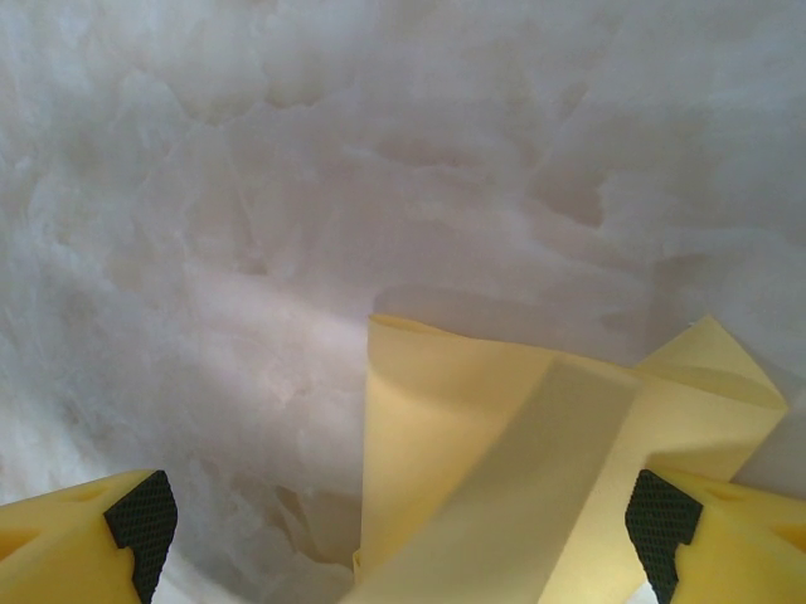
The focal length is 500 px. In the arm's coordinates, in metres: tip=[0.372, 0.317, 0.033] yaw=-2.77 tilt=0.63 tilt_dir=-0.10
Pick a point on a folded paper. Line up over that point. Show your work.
Folded paper: at (504, 428)
Spot straight below the gripper: (451, 456)
Offset right in the image ≈ 0.012 m
Offset up in the image ≈ 0.009 m
Image right, in the arm's axes = (cos(yaw), sin(yaw)) = (cos(-2.77), sin(-2.77)) = (-0.932, -0.363)
Image up, in the arm's axes = (-sin(yaw), cos(yaw)) = (0.363, -0.932)
Move = offset right × image right + offset up × image up = 0.012 × (-0.932, -0.363) + 0.009 × (0.363, -0.932) = (-0.008, -0.013) m
Goal = tip + move = (0.372, 0.317) + (-0.008, -0.013) = (0.364, 0.304) m
Distance to move = √((-0.008)² + (-0.013)²) = 0.015 m
Lined up before moving (within 0.02 m)? 0.015 < 0.02, so yes
